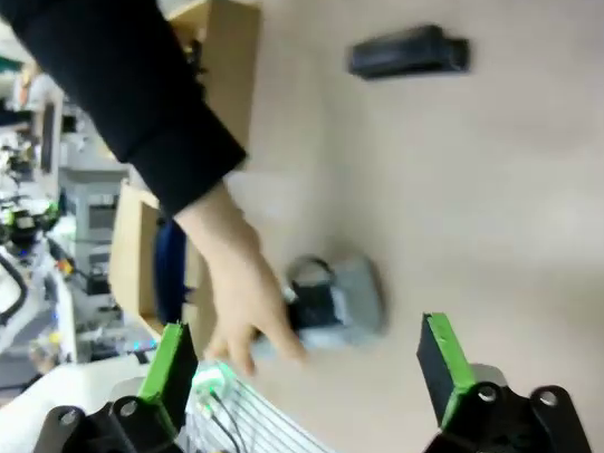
<question>Which of point <508, 161> and point <53, 123> is at the greater distance from the camera?
Options: point <508, 161> | point <53, 123></question>
<answer>point <53, 123></answer>
<question>From where this photo was taken, how far away is point <459, 36>?
Options: 98.7 centimeters | 32.1 centimeters | 56.3 centimeters</question>
<answer>32.1 centimeters</answer>
<question>For the log: distance between point <511, 203> and point <325, 286>?
Options: 67.1 centimeters | 43.1 centimeters | 27.6 centimeters | 17.7 centimeters</question>
<answer>17.7 centimeters</answer>
<question>180 centimeters — is point <103, 337> closer than that to the camera?
Options: Yes | No</question>
<answer>No</answer>
<question>how far away is point <600, 25> from the camera in this shot
Options: 7.4 centimeters | 22.6 centimeters | 12.9 centimeters | 4.2 centimeters</question>
<answer>22.6 centimeters</answer>
<question>Find the real distance, not the image one, between point <103, 337> and point <508, 161>.
Options: 108.3 centimeters | 408.4 centimeters | 168.6 centimeters | 262.4 centimeters</question>
<answer>262.4 centimeters</answer>
<question>What's the camera depth reading for point <511, 203>?
Options: 54.0 centimeters | 30.2 centimeters | 172.9 centimeters | 96.6 centimeters</question>
<answer>30.2 centimeters</answer>
